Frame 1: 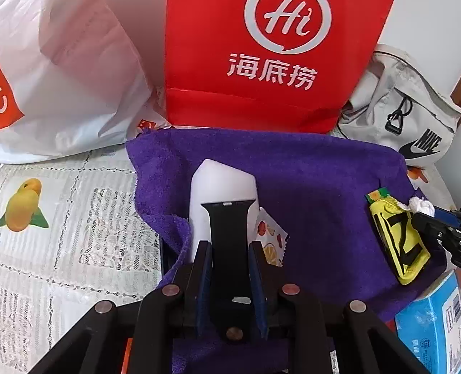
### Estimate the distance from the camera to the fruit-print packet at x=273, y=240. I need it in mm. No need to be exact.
152 mm from the camera.

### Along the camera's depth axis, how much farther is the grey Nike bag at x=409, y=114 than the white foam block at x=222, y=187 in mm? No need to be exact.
Around 75 mm, I think.

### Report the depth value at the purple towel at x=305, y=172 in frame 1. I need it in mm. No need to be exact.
It's 250 mm away.

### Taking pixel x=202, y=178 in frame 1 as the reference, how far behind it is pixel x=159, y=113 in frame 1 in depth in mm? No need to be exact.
Just about 85 mm.

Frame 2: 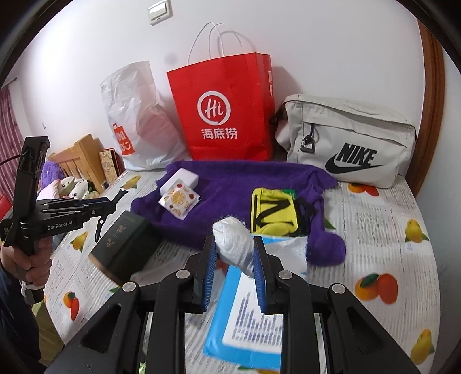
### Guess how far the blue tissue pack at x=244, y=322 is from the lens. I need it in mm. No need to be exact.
The camera is 140 mm from the blue tissue pack at x=244, y=322.

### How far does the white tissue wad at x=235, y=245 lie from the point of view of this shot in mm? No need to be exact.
That's 107 mm.

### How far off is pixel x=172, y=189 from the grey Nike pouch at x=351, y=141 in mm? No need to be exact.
Somewhere around 381 mm.

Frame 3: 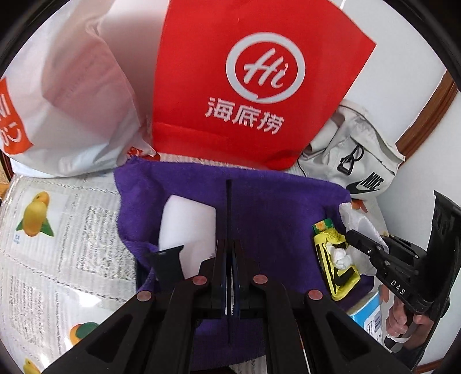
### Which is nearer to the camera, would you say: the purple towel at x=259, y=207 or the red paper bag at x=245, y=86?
Closer: the red paper bag

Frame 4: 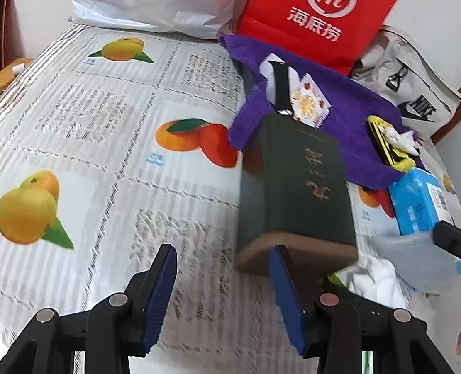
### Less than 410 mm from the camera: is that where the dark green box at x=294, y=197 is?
yes

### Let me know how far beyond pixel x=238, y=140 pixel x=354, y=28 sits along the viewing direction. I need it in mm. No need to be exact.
Around 97 mm, I think.

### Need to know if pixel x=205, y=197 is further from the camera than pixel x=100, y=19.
no

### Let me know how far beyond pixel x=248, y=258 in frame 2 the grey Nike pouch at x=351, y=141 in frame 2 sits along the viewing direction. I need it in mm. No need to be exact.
Roughly 182 mm farther from the camera.

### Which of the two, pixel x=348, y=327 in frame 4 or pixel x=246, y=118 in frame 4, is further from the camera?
It's pixel x=246, y=118 in frame 4.

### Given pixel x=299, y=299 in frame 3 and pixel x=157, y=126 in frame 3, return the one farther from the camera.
Pixel x=157, y=126 in frame 3 is the farther one.

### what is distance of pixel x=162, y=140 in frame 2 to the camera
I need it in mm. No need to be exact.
The camera is 444 mm from pixel x=162, y=140 in frame 2.

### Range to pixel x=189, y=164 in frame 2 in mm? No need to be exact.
432 mm, roughly.

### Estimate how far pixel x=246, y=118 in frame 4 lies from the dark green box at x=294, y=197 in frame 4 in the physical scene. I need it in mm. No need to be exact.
It comes to 98 mm.

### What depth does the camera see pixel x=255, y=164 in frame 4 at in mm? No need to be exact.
It's roughly 201 mm from the lens.

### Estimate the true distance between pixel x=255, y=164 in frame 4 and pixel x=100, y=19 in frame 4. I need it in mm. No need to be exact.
Close to 326 mm.

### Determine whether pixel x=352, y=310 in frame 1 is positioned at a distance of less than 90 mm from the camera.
yes

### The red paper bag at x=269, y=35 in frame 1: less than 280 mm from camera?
yes

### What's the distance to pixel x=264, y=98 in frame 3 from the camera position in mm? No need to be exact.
173 mm from the camera.

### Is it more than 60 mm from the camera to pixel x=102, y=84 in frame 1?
yes

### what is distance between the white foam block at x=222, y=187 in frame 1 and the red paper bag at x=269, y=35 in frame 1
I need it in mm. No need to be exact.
Best guess: 151 mm.

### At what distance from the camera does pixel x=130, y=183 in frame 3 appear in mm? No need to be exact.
The depth is 162 mm.

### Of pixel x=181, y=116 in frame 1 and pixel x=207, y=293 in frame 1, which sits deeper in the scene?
It would be pixel x=181, y=116 in frame 1.

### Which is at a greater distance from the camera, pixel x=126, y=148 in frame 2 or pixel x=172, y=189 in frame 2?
Farther: pixel x=126, y=148 in frame 2

